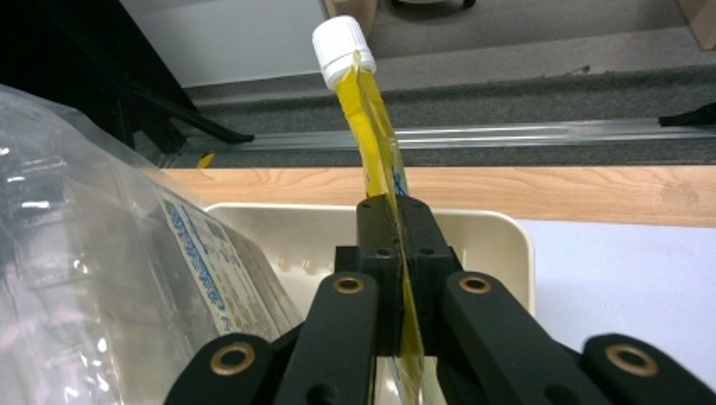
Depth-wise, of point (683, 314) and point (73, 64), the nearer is point (683, 314).
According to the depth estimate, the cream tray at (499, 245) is 9in from the camera.
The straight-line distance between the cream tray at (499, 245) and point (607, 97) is 46in.
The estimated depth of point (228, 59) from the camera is 57in.
